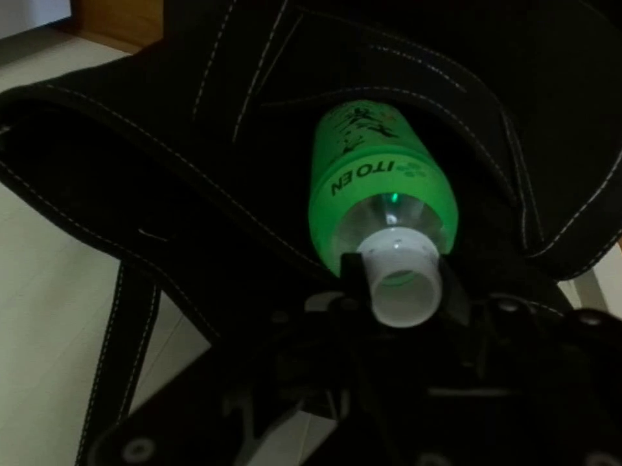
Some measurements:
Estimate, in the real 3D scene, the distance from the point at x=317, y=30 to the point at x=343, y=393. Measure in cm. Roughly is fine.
37

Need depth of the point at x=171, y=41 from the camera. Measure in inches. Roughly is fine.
16

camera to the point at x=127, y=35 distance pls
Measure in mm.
1024

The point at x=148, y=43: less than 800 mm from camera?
no

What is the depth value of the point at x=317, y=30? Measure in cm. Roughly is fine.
42

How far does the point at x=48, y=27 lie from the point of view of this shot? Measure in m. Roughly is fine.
1.04

